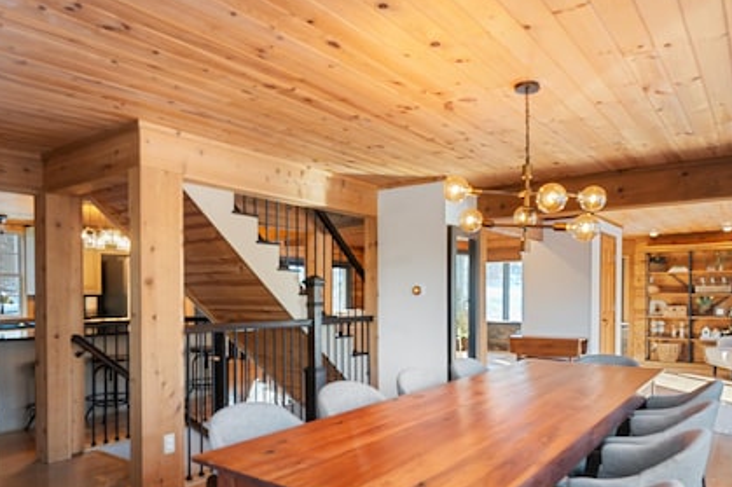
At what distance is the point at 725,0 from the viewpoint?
205 centimetres

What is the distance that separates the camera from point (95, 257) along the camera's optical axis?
24.9ft

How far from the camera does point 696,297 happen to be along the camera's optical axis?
32.3 feet

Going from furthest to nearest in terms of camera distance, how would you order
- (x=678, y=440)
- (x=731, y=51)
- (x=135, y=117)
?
(x=135, y=117), (x=731, y=51), (x=678, y=440)

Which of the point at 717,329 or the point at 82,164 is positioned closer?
the point at 82,164

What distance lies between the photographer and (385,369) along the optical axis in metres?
5.15

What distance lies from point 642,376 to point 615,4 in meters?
2.46

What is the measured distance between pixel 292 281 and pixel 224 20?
2.98m

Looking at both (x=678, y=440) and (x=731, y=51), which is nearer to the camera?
(x=678, y=440)

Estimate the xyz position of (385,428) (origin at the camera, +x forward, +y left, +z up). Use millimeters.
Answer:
(2230, -79, -784)

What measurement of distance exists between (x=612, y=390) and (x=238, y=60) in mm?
2648

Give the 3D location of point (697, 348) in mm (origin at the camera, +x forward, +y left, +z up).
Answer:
(9693, -5828, -1876)

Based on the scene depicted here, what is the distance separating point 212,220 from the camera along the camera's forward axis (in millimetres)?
4129

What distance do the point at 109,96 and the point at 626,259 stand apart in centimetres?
952

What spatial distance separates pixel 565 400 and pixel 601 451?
46 centimetres

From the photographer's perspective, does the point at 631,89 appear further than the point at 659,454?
Yes

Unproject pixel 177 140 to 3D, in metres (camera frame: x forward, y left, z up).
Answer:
(3.50, 1.21, 0.65)

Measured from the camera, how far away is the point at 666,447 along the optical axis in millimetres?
2108

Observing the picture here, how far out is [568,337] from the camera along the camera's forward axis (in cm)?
704

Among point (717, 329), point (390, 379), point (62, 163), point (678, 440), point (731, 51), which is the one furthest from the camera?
point (717, 329)

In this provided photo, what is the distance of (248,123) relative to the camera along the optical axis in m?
3.38

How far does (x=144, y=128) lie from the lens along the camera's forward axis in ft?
10.9

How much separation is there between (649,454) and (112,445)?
4.13 metres
